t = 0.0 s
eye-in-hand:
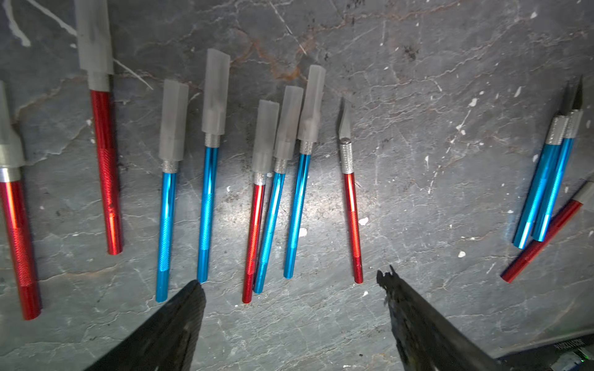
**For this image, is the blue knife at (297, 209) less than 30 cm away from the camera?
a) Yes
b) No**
a) Yes

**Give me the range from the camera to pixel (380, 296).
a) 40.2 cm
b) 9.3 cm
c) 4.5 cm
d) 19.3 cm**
d) 19.3 cm

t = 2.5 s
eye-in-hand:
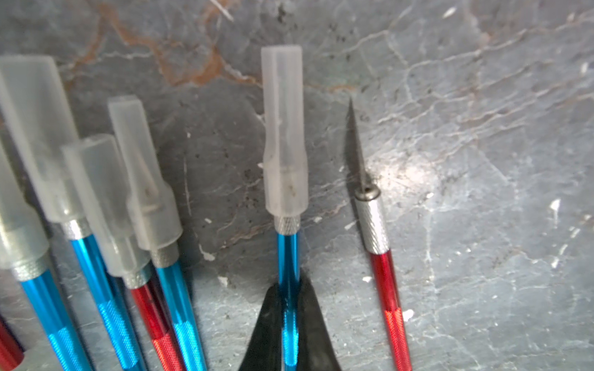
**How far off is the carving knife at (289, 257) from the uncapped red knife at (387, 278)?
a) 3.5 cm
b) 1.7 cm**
a) 3.5 cm

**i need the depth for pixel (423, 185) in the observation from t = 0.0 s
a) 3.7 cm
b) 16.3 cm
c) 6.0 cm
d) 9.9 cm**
b) 16.3 cm

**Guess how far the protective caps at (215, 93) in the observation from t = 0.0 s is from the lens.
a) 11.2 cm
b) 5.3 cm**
a) 11.2 cm

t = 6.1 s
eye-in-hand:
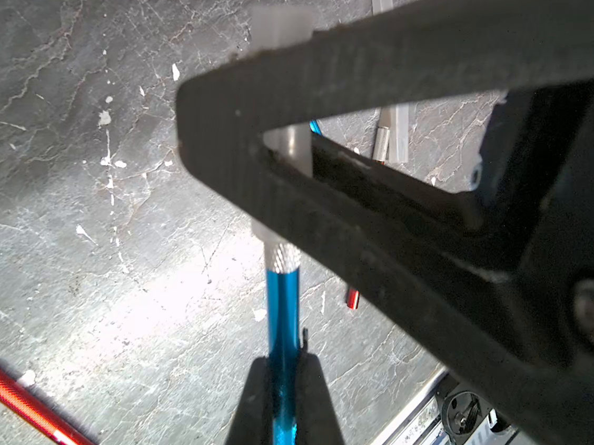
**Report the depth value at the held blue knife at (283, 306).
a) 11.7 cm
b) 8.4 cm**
b) 8.4 cm

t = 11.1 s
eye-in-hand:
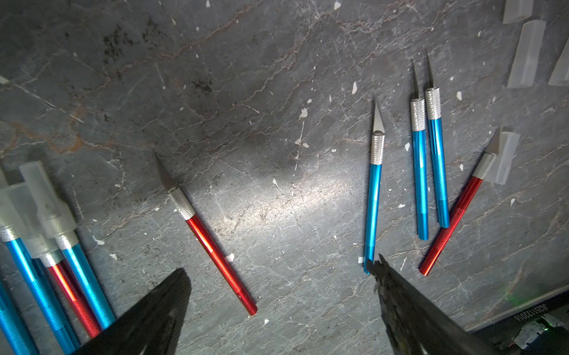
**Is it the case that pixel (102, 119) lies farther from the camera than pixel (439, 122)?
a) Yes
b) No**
b) No

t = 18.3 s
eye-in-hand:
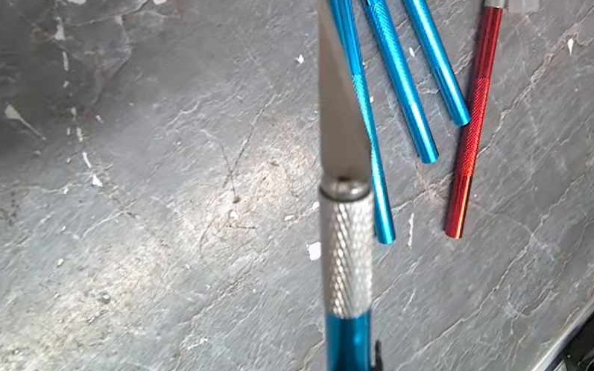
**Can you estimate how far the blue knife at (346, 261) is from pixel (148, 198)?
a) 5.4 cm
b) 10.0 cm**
b) 10.0 cm

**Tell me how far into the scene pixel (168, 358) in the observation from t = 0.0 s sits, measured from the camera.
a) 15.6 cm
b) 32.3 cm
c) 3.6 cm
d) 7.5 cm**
d) 7.5 cm

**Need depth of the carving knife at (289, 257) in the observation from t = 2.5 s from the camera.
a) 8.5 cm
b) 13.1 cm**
a) 8.5 cm

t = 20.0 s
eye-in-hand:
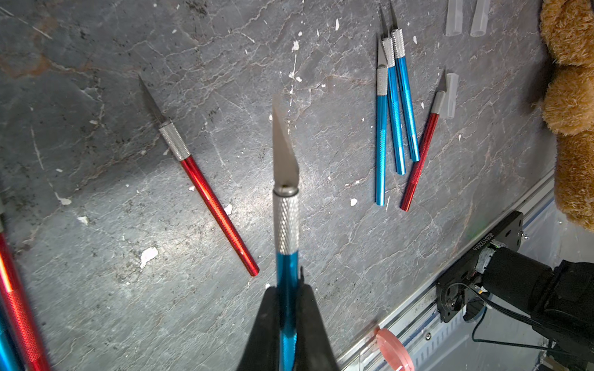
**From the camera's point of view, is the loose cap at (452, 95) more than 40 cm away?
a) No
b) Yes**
a) No

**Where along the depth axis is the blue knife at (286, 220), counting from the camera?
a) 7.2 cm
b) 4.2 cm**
a) 7.2 cm

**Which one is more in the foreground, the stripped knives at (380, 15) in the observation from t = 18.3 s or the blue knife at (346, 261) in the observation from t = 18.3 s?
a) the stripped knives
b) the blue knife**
b) the blue knife

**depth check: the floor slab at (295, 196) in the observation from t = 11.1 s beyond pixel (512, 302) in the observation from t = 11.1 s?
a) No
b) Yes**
a) No

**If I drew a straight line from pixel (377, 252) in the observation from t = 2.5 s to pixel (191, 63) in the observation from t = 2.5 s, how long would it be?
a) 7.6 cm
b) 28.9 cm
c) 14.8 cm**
a) 7.6 cm

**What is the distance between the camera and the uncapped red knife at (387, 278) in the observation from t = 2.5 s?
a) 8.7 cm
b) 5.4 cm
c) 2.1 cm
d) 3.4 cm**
a) 8.7 cm

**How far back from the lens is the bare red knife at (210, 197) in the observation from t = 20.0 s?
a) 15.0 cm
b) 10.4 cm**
a) 15.0 cm

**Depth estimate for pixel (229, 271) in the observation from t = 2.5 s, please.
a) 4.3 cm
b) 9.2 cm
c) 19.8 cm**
b) 9.2 cm

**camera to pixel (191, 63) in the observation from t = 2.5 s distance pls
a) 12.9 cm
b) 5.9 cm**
b) 5.9 cm

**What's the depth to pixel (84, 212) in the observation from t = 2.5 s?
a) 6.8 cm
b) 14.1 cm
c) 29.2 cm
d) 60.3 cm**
a) 6.8 cm

